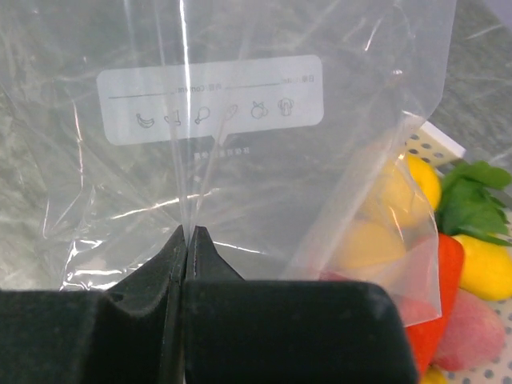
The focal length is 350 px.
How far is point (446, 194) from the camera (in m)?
0.326
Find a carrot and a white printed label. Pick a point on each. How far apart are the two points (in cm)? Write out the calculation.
Carrot: at (425, 334), depth ≈ 29.1 cm
White printed label: at (218, 100), depth ≈ 16.9 cm
Difference across the image ≈ 24.4 cm
Depth difference = 29.1 - 16.9 = 12.2 cm
Total distance = √(difference across the image² + depth difference²) = √(24.4² + 12.2²) = 27.3 cm
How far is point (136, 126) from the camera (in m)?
0.176
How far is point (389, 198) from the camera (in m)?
0.218
